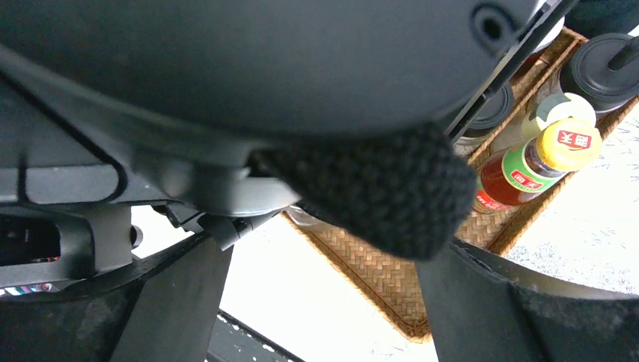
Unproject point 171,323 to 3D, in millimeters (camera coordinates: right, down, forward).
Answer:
(-42, 38, 89)

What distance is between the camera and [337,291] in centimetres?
39.3

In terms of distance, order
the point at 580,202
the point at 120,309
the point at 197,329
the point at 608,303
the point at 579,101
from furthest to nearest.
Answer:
the point at 580,202, the point at 579,101, the point at 197,329, the point at 120,309, the point at 608,303

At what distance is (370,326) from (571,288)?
341 mm

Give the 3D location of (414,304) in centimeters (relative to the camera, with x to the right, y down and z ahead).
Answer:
(10.6, 13.7, 37.4)

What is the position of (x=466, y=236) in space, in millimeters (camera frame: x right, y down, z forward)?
(168, 60, 379)

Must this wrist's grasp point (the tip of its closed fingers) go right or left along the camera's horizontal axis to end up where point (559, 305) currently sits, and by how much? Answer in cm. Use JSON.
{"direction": "right", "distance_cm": 4.2}

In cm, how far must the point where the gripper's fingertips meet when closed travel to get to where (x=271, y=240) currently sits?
28.1

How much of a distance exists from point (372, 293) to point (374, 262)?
0.04 metres

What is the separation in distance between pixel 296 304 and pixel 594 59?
1.278ft

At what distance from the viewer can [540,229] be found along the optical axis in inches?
14.42

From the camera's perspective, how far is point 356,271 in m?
0.39

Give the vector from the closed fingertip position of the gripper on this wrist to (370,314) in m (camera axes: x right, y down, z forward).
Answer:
(0.057, 0.134, 0.232)

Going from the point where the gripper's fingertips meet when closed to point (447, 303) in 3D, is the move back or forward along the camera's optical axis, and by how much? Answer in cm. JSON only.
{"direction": "back", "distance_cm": 4.3}

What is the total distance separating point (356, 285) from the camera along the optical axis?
338 mm

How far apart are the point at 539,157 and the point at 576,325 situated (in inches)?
7.70

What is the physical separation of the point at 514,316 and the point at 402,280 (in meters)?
0.33

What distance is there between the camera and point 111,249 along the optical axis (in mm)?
94

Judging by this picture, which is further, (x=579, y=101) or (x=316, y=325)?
(x=316, y=325)

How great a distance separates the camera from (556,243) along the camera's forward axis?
0.36 meters

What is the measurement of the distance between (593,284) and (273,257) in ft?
1.18

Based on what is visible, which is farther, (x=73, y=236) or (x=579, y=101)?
(x=579, y=101)

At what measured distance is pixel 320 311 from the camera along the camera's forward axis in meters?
0.39

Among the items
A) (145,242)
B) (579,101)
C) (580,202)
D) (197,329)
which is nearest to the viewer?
(197,329)

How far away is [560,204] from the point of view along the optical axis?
14.46 inches

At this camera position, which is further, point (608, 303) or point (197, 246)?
point (197, 246)

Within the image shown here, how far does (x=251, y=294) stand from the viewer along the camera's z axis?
410 mm
